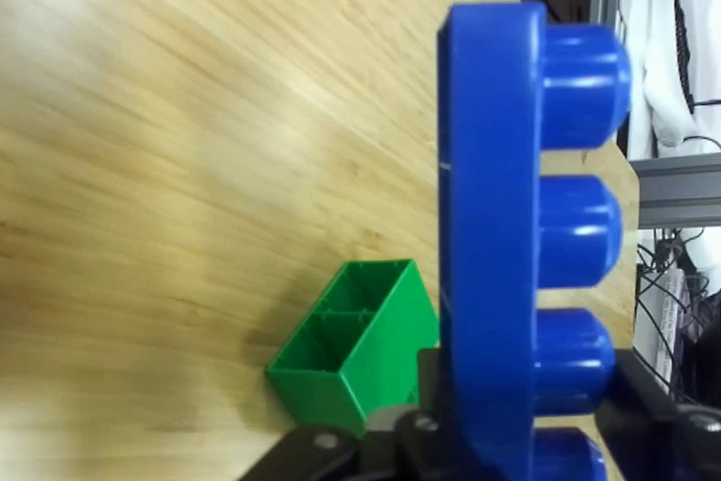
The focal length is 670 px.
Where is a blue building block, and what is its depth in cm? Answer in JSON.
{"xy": [533, 76], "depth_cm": 12.6}
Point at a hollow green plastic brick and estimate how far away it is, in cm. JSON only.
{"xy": [342, 368], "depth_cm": 21.2}
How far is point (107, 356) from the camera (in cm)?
17.3
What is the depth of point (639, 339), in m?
0.777
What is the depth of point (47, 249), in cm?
15.8
